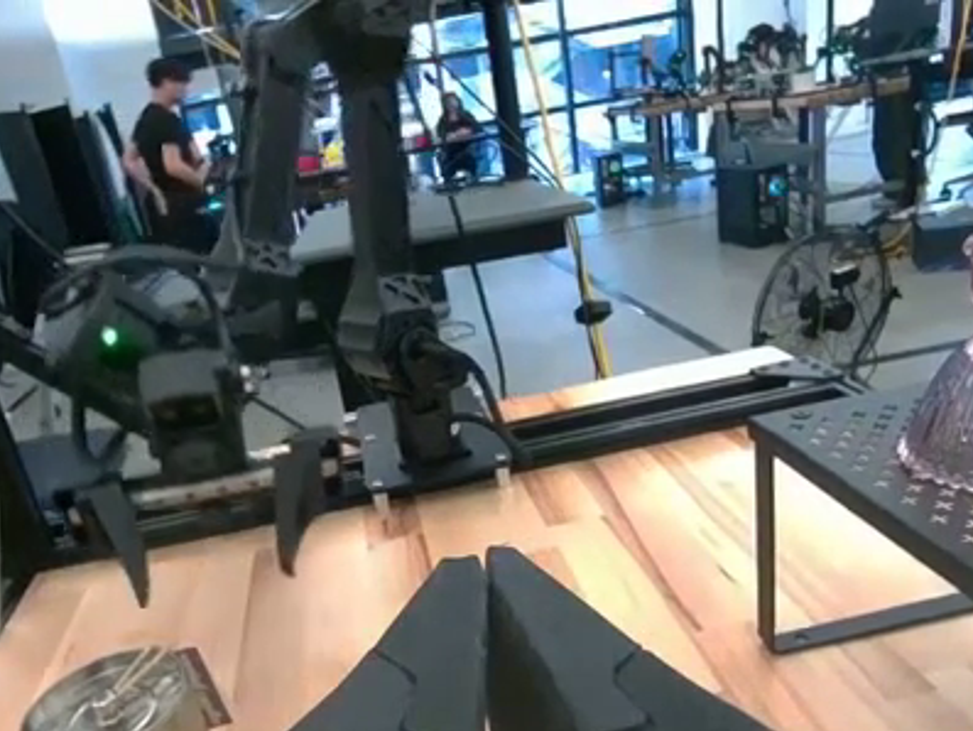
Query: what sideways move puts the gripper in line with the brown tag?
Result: The arm's lateral step to align the jaws with the brown tag is 11.9 cm to the left.
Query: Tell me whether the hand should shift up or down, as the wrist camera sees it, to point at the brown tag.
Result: To line up on the brown tag, the camera view shows the gripper should go down.
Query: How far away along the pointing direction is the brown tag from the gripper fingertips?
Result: The along-axis distance from the fingertips to the brown tag works out to 23.0 cm.
